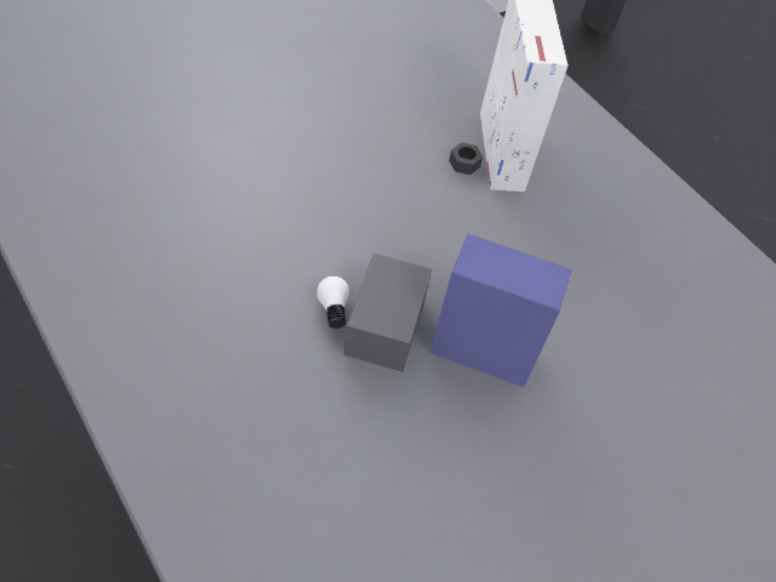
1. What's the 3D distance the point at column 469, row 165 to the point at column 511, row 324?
22.1 cm.
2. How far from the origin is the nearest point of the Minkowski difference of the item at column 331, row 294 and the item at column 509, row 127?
18.0 cm.
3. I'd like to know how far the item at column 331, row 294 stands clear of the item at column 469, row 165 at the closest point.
17.5 cm.
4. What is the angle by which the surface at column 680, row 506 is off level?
0 degrees.
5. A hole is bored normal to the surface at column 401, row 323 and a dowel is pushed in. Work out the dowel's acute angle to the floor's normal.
0 degrees.
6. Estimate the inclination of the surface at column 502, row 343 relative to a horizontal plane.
90 degrees.
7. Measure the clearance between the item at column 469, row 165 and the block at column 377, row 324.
15.0 cm.
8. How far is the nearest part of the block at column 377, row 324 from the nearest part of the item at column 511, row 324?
1.5 cm.
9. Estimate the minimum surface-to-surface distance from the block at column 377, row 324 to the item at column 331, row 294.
0.5 cm.
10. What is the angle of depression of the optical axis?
53 degrees.
